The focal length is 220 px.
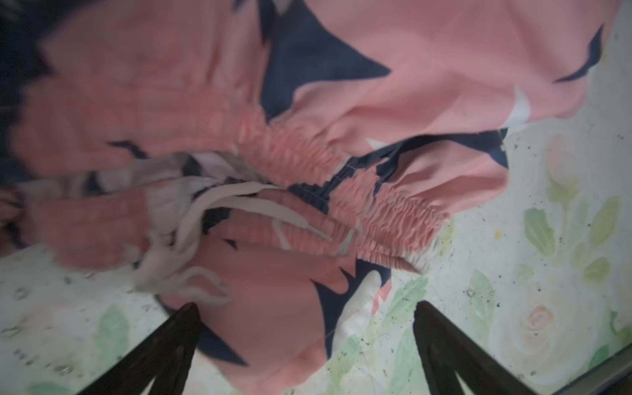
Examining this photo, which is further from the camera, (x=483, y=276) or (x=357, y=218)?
(x=483, y=276)

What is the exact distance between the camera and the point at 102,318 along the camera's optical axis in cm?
12.7

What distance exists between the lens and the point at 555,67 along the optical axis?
0.270 feet

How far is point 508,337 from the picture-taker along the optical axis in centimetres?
19.8

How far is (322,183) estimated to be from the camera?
10.3 centimetres

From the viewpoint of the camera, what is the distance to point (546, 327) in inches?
8.19

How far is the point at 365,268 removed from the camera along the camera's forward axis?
0.407ft

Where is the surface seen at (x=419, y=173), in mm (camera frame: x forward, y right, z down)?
(112, 56, -8)

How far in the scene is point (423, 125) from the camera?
0.09m

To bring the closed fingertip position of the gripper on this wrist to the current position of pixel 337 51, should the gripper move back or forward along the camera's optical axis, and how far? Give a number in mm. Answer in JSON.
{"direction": "back", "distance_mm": 19}

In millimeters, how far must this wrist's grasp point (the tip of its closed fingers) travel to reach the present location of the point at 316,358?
27

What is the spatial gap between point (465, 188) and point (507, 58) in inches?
2.22

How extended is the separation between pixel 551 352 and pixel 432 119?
0.914 feet

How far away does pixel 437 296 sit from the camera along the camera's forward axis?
0.586 feet

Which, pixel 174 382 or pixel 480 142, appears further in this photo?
pixel 480 142

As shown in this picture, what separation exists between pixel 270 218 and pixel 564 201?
26.8 cm

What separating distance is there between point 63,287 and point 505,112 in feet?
0.76

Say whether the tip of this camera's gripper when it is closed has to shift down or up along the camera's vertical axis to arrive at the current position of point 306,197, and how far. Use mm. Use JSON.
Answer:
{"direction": "up", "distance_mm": 48}

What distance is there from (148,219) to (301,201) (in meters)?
0.07

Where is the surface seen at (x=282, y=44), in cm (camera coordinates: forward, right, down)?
(7.3, -0.8, -4.5)

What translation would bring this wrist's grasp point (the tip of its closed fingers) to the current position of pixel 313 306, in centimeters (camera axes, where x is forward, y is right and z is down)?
(1.5, 0.3, 0.3)

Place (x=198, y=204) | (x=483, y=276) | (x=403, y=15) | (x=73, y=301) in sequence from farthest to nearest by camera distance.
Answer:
1. (x=483, y=276)
2. (x=73, y=301)
3. (x=198, y=204)
4. (x=403, y=15)

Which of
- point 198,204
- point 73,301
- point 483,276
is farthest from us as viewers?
point 483,276

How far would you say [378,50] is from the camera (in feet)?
0.25

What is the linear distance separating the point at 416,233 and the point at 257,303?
0.276 ft

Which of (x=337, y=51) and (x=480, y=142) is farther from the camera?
(x=480, y=142)

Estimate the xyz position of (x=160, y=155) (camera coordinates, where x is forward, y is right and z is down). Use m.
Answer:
(0.084, -0.056, -0.012)
